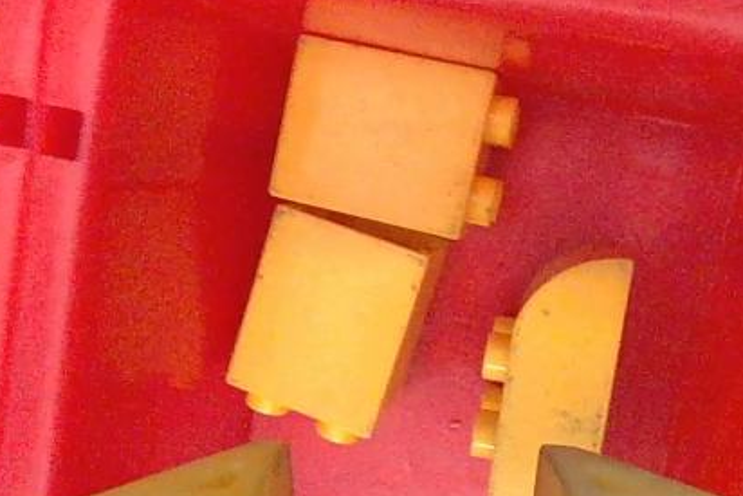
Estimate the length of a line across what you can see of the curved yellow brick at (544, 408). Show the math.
Actual size: about 1.9 cm
Edges: (501, 401), (605, 419)
Apparent size = sqrt((605 - 501)^2 + (419 - 401)^2) = 106 px
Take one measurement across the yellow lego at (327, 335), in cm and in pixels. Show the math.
Actual size: about 3.7 cm
Edges: (303, 413), (359, 232)
Apparent size = sqrt((359 - 303)^2 + (413 - 232)^2) = 189 px
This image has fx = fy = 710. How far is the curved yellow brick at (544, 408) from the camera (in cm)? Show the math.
Distance from the camera = focal length * actual size / apparent size = 710 * 1.9 / 106 = 12.7 cm
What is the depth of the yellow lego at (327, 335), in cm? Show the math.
Distance from the camera = focal length * actual size / apparent size = 710 * 3.7 / 189 = 13.9 cm
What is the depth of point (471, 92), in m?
0.13
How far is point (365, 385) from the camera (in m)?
0.14
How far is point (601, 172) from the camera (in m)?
0.15
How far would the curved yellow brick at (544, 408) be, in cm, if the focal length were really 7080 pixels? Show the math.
Distance from the camera = focal length * actual size / apparent size = 7080 * 1.9 / 106 = 126.9 cm
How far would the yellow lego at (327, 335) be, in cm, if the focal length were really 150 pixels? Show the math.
Distance from the camera = focal length * actual size / apparent size = 150 * 3.7 / 189 = 2.9 cm
